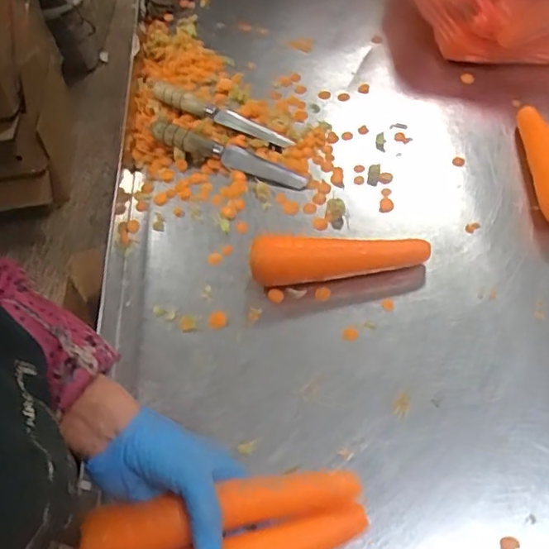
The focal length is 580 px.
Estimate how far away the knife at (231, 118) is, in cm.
73.4
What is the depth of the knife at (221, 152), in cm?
69.1
